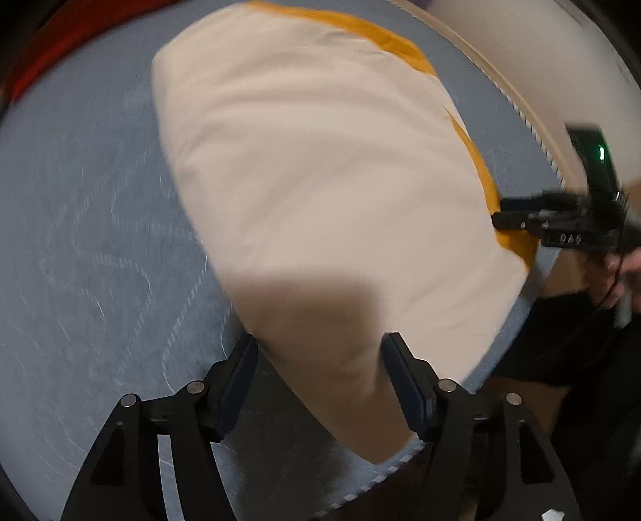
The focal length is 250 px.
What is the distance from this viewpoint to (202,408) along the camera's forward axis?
0.07 metres

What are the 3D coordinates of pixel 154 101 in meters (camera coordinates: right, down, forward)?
(-0.127, -0.132, 0.124)

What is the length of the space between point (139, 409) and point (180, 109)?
0.18 metres

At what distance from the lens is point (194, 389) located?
0.08 metres

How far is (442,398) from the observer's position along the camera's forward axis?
0.07 metres

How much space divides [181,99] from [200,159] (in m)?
0.06

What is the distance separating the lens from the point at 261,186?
138 millimetres

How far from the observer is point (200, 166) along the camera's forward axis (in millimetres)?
131

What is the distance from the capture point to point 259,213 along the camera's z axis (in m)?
0.14

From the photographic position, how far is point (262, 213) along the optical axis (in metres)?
0.14

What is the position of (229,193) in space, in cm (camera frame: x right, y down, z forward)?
(-5.3, -4.7, 13.4)

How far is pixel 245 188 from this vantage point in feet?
0.45

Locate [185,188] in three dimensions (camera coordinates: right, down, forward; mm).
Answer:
(-83, -52, 132)

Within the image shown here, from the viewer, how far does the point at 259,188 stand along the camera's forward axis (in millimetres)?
138
